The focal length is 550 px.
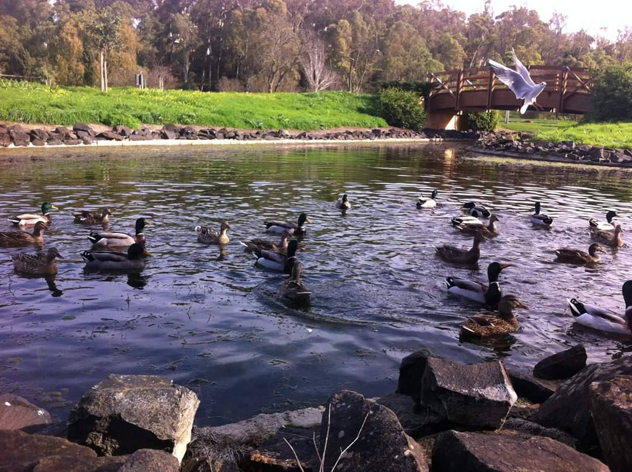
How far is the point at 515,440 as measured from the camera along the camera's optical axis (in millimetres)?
3588

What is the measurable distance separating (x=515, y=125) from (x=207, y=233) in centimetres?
6196

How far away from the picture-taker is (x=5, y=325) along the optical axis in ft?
22.0

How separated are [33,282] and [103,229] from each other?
374 cm

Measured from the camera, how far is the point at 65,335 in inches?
257

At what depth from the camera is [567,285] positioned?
9211 mm

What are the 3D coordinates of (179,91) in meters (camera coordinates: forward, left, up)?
(53.88, 13.39, 14.26)

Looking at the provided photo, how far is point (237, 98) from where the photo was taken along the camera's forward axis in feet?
171

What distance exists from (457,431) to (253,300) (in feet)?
15.5

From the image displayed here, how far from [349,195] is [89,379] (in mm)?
13456

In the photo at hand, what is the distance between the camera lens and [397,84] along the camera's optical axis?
2453 inches

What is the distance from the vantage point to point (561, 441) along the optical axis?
401 centimetres

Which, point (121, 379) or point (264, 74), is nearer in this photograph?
point (121, 379)

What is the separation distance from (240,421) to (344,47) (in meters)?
72.8

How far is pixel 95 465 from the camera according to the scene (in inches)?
132

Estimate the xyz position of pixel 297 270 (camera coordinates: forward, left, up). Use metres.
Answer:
(8.31, 0.28, -0.52)

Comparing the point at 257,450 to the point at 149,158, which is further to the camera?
the point at 149,158

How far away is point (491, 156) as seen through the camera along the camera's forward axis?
119 feet

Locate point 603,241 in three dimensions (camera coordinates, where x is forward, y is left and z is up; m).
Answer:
(12.48, -6.56, -0.13)

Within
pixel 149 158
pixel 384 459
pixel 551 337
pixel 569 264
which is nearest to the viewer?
pixel 384 459

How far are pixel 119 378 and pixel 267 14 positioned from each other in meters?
69.0

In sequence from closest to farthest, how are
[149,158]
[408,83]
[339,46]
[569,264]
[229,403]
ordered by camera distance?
[229,403], [569,264], [149,158], [408,83], [339,46]

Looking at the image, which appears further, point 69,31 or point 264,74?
point 264,74
